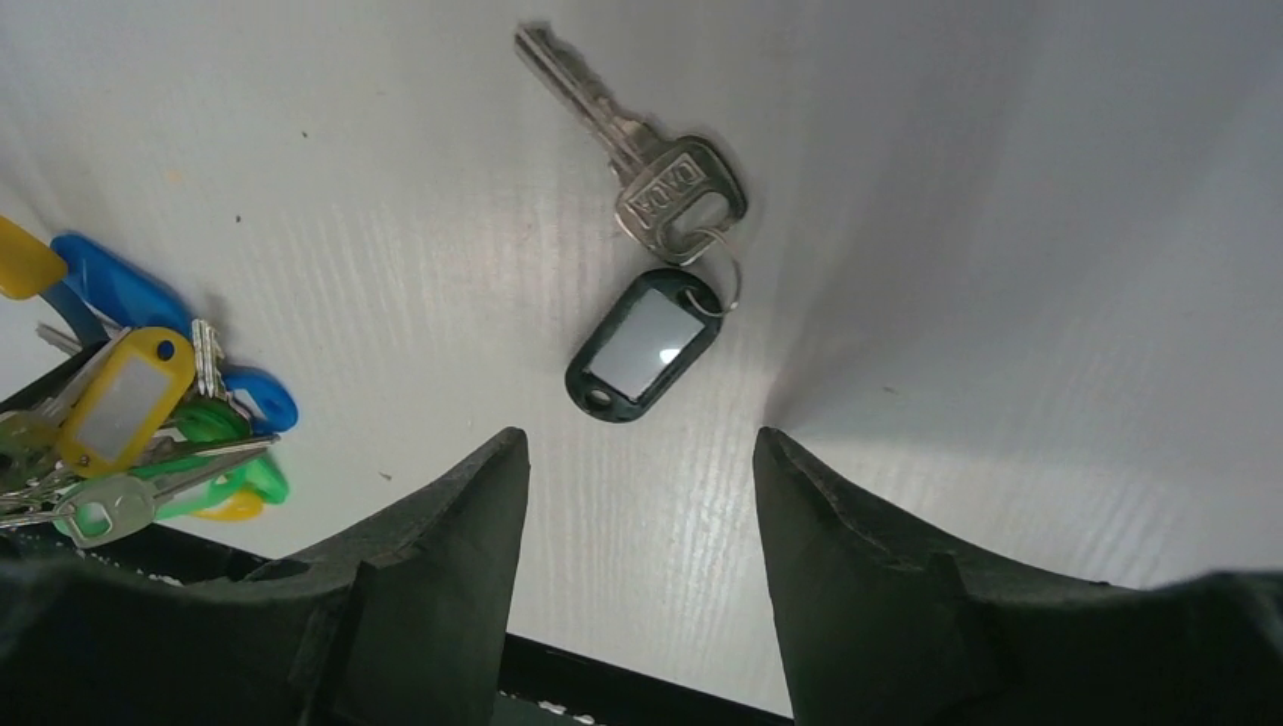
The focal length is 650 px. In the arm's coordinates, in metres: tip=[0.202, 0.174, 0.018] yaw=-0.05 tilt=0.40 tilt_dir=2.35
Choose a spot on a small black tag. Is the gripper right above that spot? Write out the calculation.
Small black tag: pixel (643, 345)
Spot straight below the gripper: (648, 417)
Error right in the image ≈ -0.002 m
Error up in the image ≈ 0.020 m
Image right, in the arm's axes = (cos(yaw), sin(yaw)) = (cos(-0.05), sin(-0.05)) = (0.999, -0.050)
Image up, in the arm's axes = (-sin(yaw), cos(yaw)) = (0.050, 0.999)
Move = error right × image right + error up × image up = -0.002 × (0.999, -0.050) + 0.020 × (0.050, 0.999) = (-0.001, 0.020) m
Target = tip + move = (0.202, 0.174) + (-0.001, 0.020) = (0.201, 0.194) m
Distance to move = √((-0.001)² + 0.020²) = 0.02002 m
Lined up (within 0.02 m)? 0.02002 ≥ 0.02, so no
